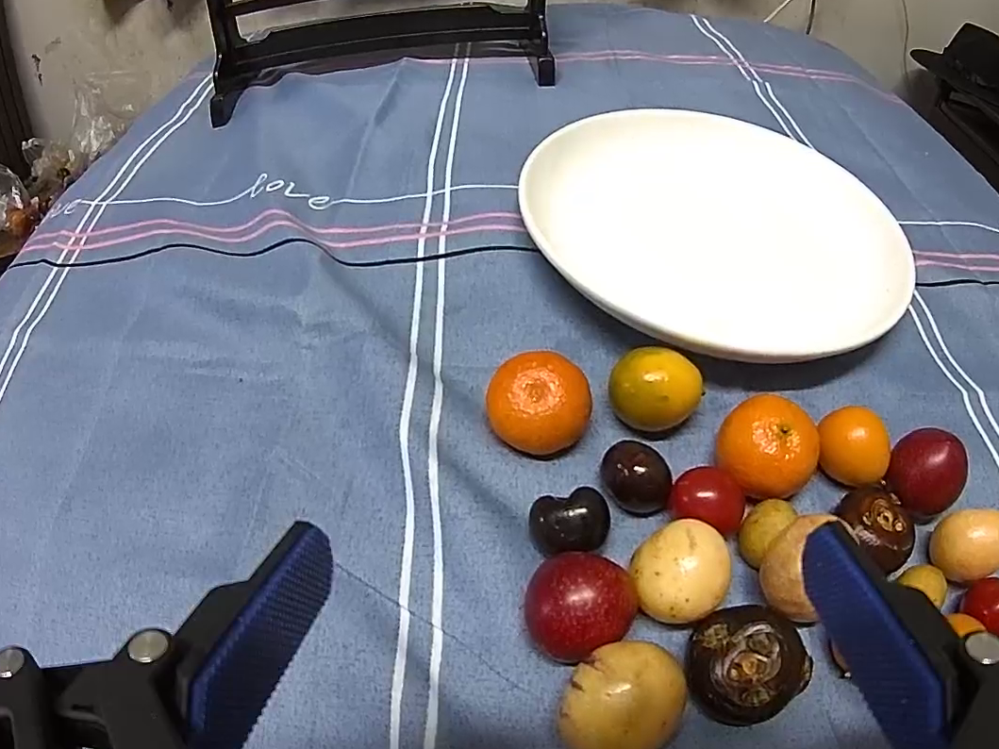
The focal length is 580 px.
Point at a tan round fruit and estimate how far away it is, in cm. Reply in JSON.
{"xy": [624, 699], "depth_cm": 15.3}
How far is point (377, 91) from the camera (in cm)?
49.2
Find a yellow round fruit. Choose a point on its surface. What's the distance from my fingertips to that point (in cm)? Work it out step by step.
Where the fingertips would meet: at (562, 510), depth ≈ 13.1 cm
Yellow round fruit: at (651, 388), depth ≈ 24.7 cm
Ahead = object depth - fingertip depth = 24.7 - 13.1 = 11.6 cm
Right of the fingertips ≈ 3.8 cm
Down from the fingertips ≈ -2.2 cm
Total distance = √(ahead² + right² + down²) = √(11.6² + 3.8² + (-2.2)²) = 12.4 cm
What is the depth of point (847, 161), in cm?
44.7
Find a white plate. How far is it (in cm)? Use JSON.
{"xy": [708, 230], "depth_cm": 36.7}
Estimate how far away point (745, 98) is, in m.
0.509
